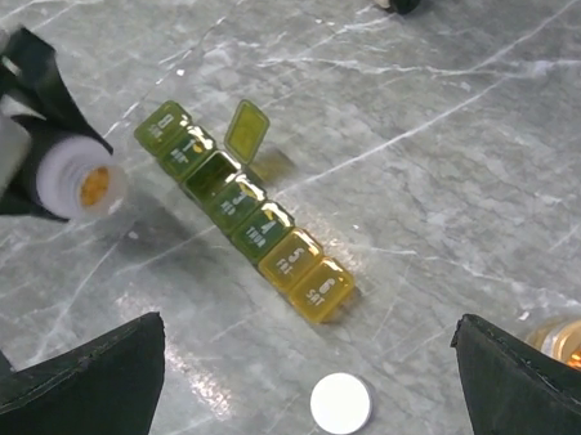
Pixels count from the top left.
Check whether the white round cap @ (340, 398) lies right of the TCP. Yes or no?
Yes.
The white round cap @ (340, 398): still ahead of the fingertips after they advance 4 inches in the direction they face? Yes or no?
No.
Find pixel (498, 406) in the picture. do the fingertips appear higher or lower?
Higher.
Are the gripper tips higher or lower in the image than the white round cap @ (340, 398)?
Higher.
